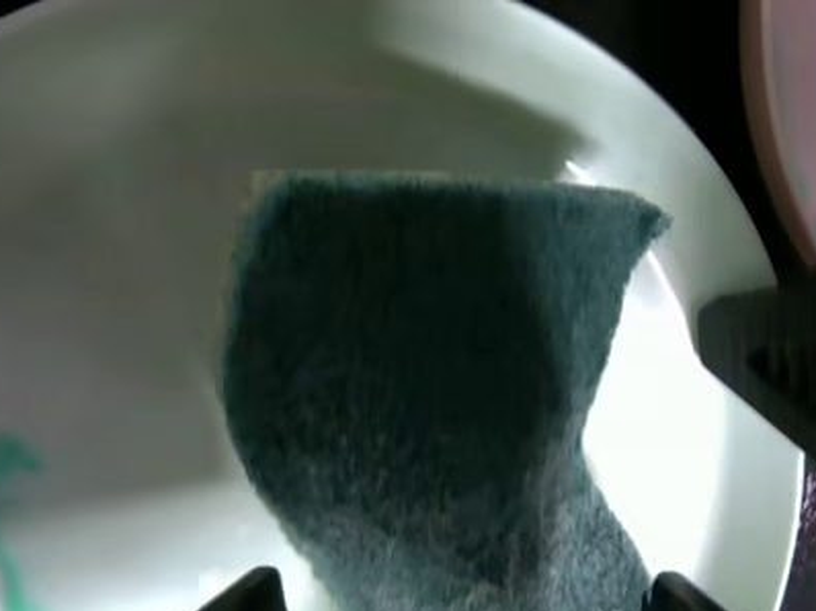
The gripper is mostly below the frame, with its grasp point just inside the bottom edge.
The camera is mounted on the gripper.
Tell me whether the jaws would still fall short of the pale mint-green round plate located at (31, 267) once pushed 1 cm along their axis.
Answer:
yes
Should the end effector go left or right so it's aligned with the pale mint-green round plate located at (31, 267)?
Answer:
Left, judging by the image.
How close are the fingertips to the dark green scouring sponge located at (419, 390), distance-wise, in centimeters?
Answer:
My estimate: 3.2 cm.
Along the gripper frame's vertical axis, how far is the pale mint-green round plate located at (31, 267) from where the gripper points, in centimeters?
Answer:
The gripper should go 4.4 cm up.
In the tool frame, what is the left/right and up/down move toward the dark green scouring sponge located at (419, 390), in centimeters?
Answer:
The gripper should go 0.5 cm left and 3.0 cm up.
